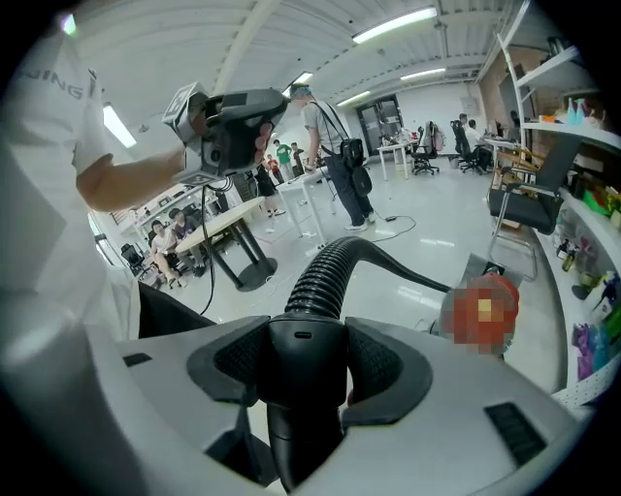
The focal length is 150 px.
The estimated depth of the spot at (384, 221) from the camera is 1.69 m.
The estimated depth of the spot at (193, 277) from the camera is 2.31 m.
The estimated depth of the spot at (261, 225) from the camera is 3.29 m.
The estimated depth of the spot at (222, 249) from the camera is 2.94 m.
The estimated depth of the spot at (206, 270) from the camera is 2.34 m.
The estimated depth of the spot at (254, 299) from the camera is 1.33 m.
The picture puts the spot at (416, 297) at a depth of 0.80 m.
